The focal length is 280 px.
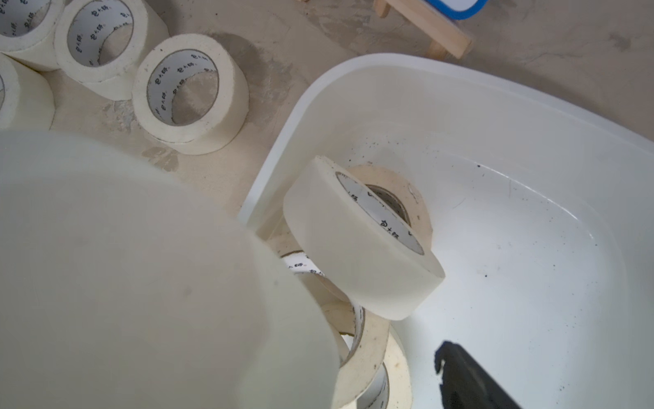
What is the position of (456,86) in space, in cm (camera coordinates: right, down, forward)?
(10.2, -8.6, 21.3)

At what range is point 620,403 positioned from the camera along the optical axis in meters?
0.217

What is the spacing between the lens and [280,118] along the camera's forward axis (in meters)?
0.324

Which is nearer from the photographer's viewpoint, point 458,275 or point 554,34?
point 458,275

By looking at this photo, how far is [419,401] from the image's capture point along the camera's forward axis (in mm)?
259

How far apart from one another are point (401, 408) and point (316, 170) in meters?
0.198

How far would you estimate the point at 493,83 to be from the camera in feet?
0.654

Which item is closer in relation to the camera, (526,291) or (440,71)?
(440,71)

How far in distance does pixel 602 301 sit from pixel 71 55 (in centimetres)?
60.8

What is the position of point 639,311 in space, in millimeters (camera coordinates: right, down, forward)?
(270, 86, 225)

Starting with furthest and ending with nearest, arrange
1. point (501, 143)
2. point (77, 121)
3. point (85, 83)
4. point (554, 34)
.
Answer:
point (77, 121), point (85, 83), point (554, 34), point (501, 143)

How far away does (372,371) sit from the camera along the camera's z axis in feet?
0.574

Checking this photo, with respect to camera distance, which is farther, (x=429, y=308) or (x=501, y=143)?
(x=429, y=308)

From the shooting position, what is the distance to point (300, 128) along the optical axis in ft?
0.739

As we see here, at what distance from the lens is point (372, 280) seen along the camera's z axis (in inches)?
6.11

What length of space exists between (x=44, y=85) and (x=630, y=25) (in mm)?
685

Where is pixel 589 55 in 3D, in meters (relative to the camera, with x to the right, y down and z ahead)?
(0.282, -0.149, 0.282)

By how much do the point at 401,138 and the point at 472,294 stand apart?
16.3 cm

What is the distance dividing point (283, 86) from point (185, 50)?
11.0cm

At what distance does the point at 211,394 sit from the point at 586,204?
31.3cm

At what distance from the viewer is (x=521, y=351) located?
0.252 metres

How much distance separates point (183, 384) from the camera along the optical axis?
0.211 feet

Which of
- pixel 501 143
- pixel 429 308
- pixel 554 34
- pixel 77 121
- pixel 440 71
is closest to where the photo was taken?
pixel 440 71
